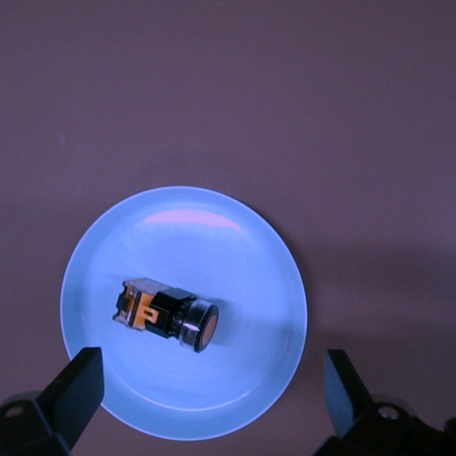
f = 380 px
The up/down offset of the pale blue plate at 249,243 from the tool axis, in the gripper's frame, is 40mm up.
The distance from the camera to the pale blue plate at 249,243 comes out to 275mm.
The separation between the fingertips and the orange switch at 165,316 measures 97mm.
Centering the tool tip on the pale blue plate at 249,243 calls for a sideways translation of 19mm to the right.
